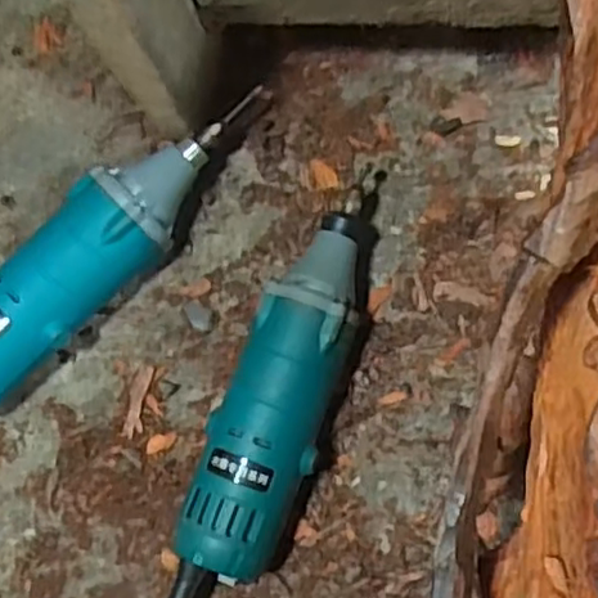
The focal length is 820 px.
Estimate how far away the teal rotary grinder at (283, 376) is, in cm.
43.5
